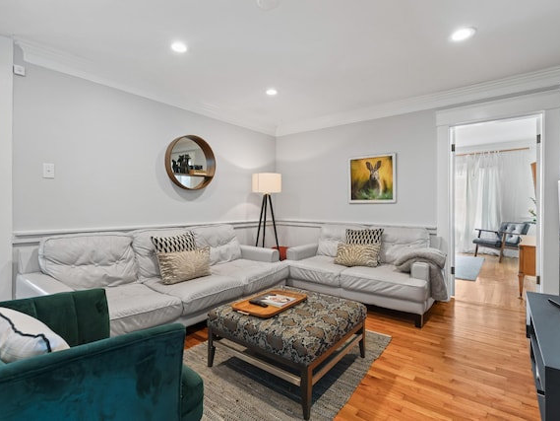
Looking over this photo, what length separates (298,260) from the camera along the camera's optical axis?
376 cm

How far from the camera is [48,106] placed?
8.21 ft

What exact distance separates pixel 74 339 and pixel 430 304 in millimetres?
3015

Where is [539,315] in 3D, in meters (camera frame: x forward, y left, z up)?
(1.66, -1.42, -0.57)

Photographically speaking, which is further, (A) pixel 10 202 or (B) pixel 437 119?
(B) pixel 437 119

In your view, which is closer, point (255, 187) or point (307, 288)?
point (307, 288)

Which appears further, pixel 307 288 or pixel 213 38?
pixel 307 288

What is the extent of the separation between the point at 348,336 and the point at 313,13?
7.13 feet

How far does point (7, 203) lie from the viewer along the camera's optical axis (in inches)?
90.2

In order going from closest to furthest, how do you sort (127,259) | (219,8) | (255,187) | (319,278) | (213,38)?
(219,8), (213,38), (127,259), (319,278), (255,187)

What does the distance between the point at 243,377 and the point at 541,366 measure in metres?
1.61

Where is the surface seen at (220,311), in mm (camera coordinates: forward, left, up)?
(2072, 415, -703)

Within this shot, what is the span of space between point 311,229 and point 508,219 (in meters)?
4.61

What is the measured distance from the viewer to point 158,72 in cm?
288

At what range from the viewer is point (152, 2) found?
1872 millimetres

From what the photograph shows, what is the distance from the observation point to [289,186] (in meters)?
4.81

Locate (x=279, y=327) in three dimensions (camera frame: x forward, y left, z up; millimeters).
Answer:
(1807, 7, -712)

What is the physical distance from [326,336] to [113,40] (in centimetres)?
268

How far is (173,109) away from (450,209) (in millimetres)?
3413

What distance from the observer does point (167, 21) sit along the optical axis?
207 centimetres

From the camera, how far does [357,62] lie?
8.79 ft

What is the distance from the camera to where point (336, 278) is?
10.7 feet

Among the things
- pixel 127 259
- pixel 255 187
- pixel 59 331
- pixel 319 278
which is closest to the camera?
pixel 59 331
